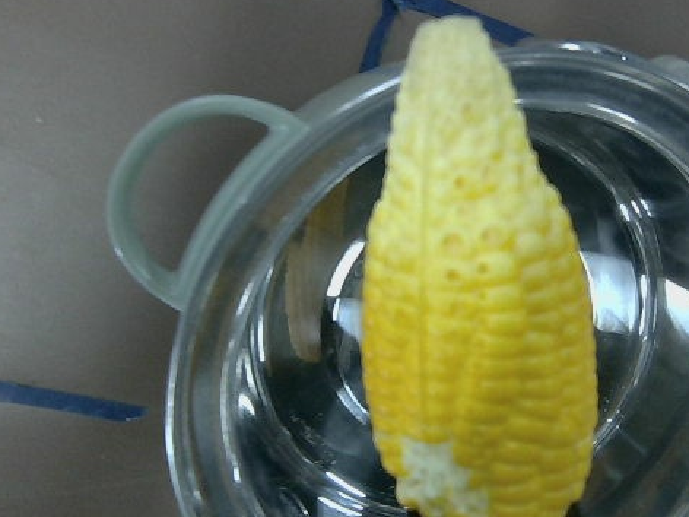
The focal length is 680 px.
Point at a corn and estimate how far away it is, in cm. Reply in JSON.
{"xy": [482, 387], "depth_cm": 12.0}
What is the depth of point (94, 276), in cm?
32.5
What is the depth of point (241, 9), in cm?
31.5
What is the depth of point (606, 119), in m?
0.237
